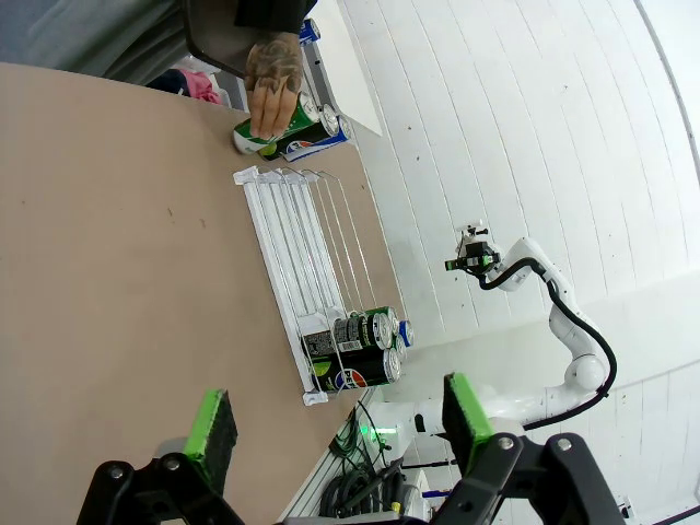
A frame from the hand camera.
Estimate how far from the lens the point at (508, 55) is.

141.2 cm

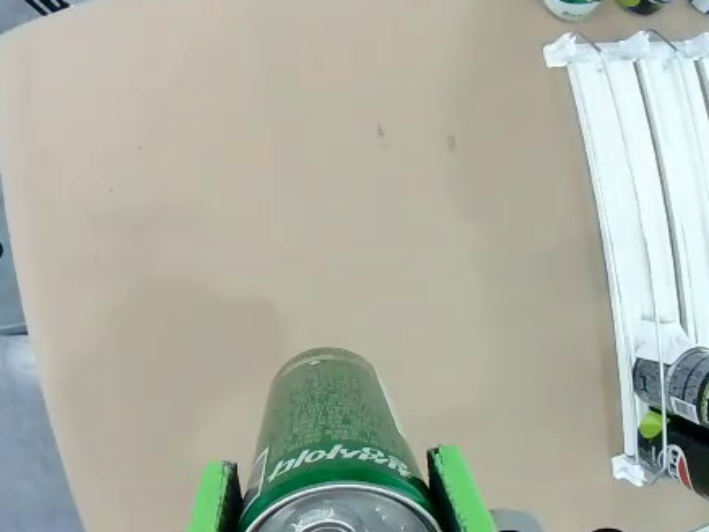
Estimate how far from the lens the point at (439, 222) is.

45.7 cm

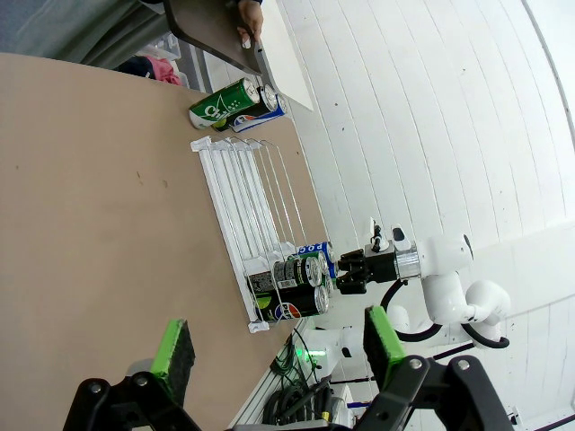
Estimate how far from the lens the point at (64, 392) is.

24.1 cm

